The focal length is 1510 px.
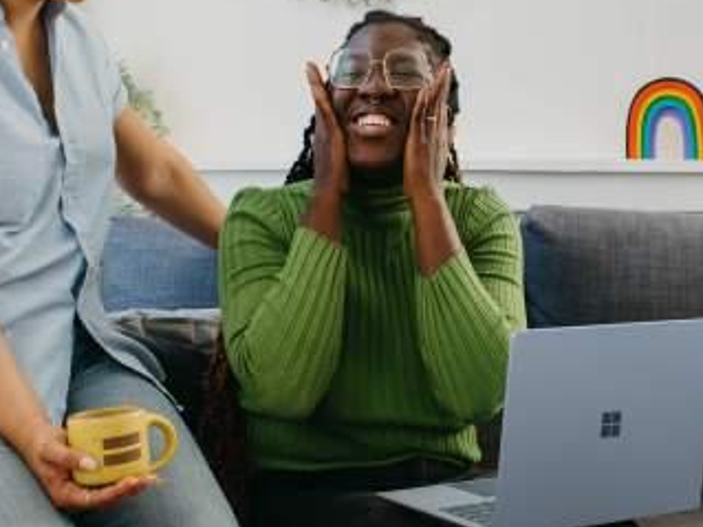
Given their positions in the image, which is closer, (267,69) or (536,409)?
(536,409)

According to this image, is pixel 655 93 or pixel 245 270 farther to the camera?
pixel 655 93

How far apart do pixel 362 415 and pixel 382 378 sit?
0.05 meters

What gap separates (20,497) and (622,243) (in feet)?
3.36

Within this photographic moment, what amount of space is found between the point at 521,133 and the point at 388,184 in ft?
2.76

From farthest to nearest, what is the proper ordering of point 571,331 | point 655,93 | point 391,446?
point 655,93 → point 391,446 → point 571,331

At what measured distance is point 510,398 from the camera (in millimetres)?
1503

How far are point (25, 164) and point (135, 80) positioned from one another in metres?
1.12

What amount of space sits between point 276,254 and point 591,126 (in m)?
1.01

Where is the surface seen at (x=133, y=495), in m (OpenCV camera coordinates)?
(-0.22, 0.24, 1.57)

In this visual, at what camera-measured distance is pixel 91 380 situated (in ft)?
5.85

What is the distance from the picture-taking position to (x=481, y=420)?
74.1 inches

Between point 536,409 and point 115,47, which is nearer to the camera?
point 536,409

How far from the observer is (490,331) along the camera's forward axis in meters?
1.79

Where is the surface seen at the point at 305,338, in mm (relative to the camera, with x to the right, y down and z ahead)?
(-54, 88, 1788)

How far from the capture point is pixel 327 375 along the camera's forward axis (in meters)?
1.82

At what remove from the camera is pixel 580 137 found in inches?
108

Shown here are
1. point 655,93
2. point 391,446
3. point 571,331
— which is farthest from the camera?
point 655,93

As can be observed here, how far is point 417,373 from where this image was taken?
6.18 ft

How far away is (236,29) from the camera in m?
2.80

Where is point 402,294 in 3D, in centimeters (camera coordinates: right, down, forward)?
(6, 4, 191)

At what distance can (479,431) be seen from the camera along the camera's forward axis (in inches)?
85.0

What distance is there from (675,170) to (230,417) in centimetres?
110
